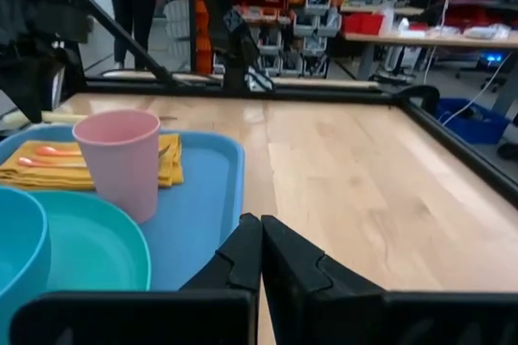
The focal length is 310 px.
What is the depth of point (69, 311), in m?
0.04
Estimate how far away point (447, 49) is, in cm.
204.4
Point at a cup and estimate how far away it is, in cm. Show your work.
Pixel: (116, 134)
Edge pixels: (114, 203), (116, 111)
Span in pixels = sqrt((116 - 114)^2 + (203 - 111)^2) = 92 px
Real span: about 10.3 cm
Depth = focal length * real span / span in pixels = 310 * 10.3 / 92 = 34.7 cm
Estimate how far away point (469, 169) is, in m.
0.47
